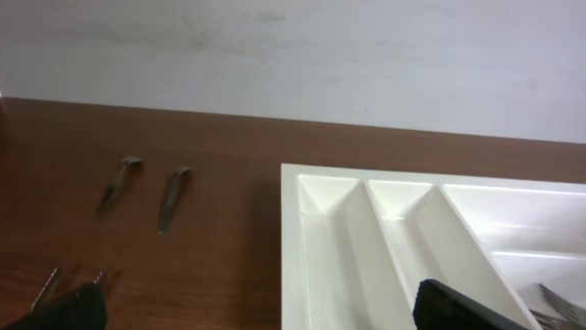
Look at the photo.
Right now, the fork @ (569, 310) is 338 mm from the gripper tips.
